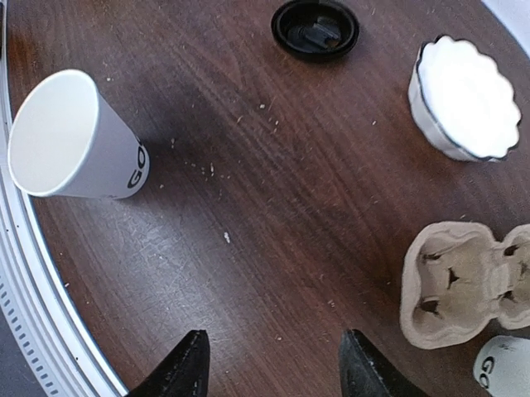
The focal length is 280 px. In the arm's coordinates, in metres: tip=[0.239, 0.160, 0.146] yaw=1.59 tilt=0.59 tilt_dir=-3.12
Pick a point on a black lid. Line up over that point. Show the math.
Black lid: at (317, 31)
Spot straight below the gripper: (273, 289)
Error right in the image ≈ 0.052 m
Error up in the image ≈ 0.254 m
Image right, in the arm's axes = (cos(yaw), sin(yaw)) = (cos(1.59), sin(1.59)) = (-0.019, 1.000)
Image up, in the arm's axes = (-sin(yaw), cos(yaw)) = (-1.000, -0.019)
Move = error right × image right + error up × image up = 0.052 × (-0.019, 1.000) + 0.254 × (-1.000, -0.019) = (-0.255, 0.047) m
Goal = tip + move = (0.239, 0.160) + (-0.255, 0.047) = (-0.016, 0.207) m
Distance to move = √((-0.255)² + 0.047²) = 0.259 m
Lined up before the move (within 0.02 m)? 0.259 ≥ 0.02, so no
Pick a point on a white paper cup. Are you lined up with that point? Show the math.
White paper cup: at (72, 148)
Spot straight below the gripper: (273, 289)
Error right in the image ≈ -0.120 m
Error up in the image ≈ 0.093 m
Image right, in the arm's axes = (cos(yaw), sin(yaw)) = (cos(1.59), sin(1.59)) = (-0.019, 1.000)
Image up, in the arm's axes = (-sin(yaw), cos(yaw)) = (-1.000, -0.019)
Move = error right × image right + error up × image up = -0.120 × (-0.019, 1.000) + 0.093 × (-1.000, -0.019) = (-0.091, -0.122) m
Goal = tip + move = (0.239, 0.160) + (-0.091, -0.122) = (0.148, 0.038) m
Distance to move = √((-0.091)² + (-0.122)²) = 0.152 m
Lined up (within 0.02 m)? 0.152 ≥ 0.02, so no
